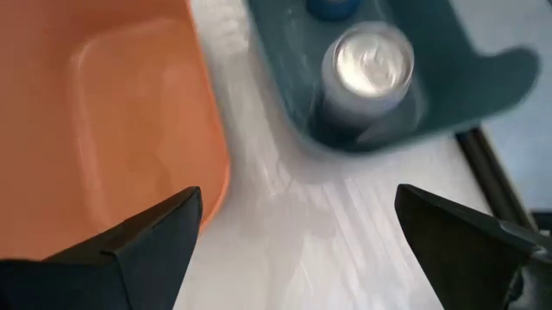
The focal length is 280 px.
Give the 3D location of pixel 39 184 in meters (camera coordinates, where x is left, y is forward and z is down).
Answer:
(0.208, 0.244, 0.026)

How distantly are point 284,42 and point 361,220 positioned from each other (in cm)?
22.0

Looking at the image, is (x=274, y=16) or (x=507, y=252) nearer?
(x=507, y=252)

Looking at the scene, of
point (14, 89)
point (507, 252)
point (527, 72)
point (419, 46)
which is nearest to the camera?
point (507, 252)

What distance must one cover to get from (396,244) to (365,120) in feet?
0.475

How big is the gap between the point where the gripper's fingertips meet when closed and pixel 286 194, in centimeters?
19.0

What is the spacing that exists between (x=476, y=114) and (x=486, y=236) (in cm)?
18.0

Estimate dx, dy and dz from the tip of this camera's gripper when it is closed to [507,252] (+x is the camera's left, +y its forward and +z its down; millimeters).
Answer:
(-43, -46, 4)

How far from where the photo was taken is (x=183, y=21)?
324 millimetres

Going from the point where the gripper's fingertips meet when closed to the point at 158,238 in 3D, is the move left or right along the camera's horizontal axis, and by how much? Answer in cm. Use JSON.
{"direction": "left", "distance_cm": 4.1}

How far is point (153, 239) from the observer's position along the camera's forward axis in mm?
71

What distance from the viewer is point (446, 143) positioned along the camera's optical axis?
30.1cm

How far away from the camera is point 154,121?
1.028 feet

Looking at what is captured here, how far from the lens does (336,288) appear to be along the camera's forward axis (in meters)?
0.278

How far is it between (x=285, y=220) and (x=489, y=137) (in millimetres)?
228

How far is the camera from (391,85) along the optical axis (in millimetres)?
186

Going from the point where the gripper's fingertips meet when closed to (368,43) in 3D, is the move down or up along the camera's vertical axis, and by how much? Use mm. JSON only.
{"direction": "up", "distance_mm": 96}

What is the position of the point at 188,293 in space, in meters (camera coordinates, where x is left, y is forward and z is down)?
(0.088, 0.283, 0.140)

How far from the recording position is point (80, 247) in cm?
6.1

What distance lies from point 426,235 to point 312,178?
8.27 inches

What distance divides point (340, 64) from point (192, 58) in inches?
7.97

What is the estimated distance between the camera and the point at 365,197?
0.294 meters

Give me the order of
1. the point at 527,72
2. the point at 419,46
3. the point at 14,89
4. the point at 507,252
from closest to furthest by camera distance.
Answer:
the point at 507,252 → the point at 527,72 → the point at 14,89 → the point at 419,46

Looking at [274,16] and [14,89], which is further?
[274,16]

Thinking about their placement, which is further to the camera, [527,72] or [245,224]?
[245,224]

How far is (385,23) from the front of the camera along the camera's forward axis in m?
0.325

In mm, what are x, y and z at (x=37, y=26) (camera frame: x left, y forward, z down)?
(240, 281, -131)
